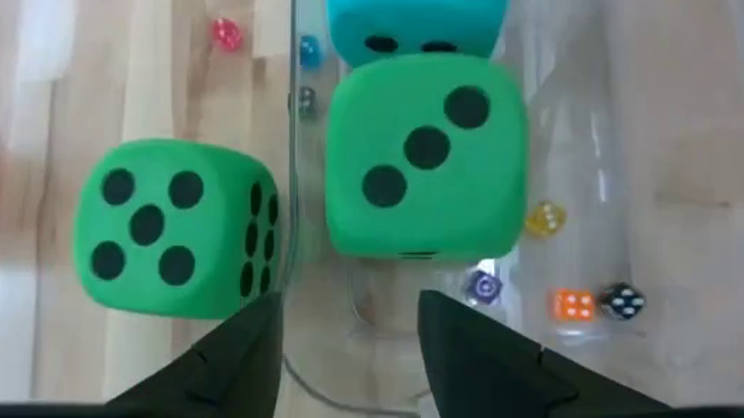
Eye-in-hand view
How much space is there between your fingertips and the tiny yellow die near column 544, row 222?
16.2 cm
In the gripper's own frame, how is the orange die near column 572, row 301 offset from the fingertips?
12.2 cm right, then 5.9 cm down, then 10.8 cm forward
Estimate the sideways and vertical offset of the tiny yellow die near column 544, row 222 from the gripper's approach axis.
10.6 cm right, then 2.0 cm down
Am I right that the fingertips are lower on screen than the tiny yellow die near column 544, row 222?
yes
